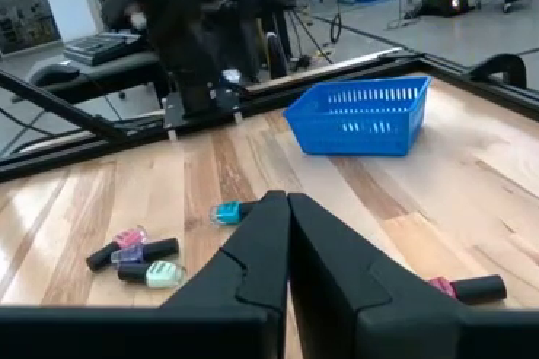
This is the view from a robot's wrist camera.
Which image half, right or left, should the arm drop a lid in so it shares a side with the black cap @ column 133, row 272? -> Left
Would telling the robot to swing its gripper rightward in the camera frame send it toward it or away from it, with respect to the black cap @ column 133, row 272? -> Away from it
